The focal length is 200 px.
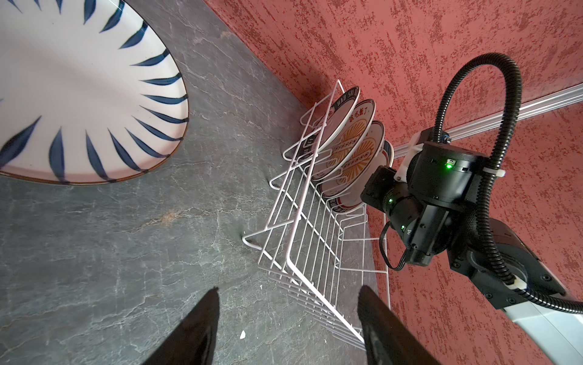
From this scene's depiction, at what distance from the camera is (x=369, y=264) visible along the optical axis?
70.2 centimetres

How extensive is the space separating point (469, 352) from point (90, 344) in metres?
0.868

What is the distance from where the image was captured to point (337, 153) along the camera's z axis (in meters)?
0.415

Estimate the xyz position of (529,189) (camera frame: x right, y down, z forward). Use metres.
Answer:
(0.709, 0.023, 0.604)

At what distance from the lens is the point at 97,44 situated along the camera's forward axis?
0.678 ft

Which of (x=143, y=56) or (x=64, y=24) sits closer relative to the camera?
(x=64, y=24)

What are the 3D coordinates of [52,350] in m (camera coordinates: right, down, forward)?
(-0.167, 0.111, 0.144)

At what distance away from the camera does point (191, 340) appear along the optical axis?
0.067m

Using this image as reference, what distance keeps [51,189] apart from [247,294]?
0.229 m

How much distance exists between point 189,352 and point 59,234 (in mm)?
175

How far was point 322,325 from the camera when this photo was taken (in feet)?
1.331

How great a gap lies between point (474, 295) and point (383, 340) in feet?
2.617

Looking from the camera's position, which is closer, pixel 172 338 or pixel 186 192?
pixel 172 338

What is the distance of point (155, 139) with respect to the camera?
229 mm

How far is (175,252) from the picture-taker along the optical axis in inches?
8.83

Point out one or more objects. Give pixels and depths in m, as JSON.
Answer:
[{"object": "striped plate", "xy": [79, 94], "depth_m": 0.186}]

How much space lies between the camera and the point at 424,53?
0.470 metres

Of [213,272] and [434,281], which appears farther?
[434,281]
